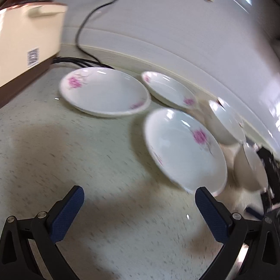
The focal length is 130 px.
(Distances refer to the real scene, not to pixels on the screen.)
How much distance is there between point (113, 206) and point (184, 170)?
0.107 meters

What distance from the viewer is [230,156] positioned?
25.5 cm

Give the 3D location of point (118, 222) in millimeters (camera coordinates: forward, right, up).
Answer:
(104, -20, -76)

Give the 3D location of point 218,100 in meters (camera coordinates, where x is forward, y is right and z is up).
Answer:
(0.298, 0.209, 0.108)

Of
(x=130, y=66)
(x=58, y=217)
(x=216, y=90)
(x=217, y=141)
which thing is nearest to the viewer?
(x=58, y=217)

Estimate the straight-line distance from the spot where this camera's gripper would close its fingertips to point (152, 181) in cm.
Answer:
2.4

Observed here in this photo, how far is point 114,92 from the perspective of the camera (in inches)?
9.02

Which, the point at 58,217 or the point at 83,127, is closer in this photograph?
the point at 58,217

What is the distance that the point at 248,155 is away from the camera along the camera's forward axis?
0.659ft

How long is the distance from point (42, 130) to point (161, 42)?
1.091 ft

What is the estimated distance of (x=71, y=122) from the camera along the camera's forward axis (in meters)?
0.154

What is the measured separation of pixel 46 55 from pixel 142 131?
21.9 centimetres

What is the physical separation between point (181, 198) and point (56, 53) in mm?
332

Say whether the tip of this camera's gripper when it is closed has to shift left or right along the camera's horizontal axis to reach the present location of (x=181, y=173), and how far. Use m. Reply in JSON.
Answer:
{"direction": "right", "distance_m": 0.057}

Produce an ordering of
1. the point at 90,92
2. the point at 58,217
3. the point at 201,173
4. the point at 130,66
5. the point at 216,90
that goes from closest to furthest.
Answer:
the point at 58,217, the point at 201,173, the point at 90,92, the point at 130,66, the point at 216,90

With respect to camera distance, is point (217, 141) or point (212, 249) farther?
point (217, 141)

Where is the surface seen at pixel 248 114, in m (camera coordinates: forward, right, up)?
(0.402, 0.446, 0.115)

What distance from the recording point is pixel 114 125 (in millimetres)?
179

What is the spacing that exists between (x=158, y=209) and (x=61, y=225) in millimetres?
100

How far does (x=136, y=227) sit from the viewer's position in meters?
0.105

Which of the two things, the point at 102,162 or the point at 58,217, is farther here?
the point at 102,162

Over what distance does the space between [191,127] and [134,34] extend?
0.273 m

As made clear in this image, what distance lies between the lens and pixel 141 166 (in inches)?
6.06

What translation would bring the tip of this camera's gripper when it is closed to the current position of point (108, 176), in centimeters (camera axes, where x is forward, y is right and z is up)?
(0.2, -3.2, 0.6)

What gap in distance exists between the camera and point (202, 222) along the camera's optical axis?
130mm

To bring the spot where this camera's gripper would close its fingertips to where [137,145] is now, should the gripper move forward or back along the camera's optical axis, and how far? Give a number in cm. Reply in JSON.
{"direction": "forward", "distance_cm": 4.4}

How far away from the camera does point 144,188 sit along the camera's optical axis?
138 millimetres
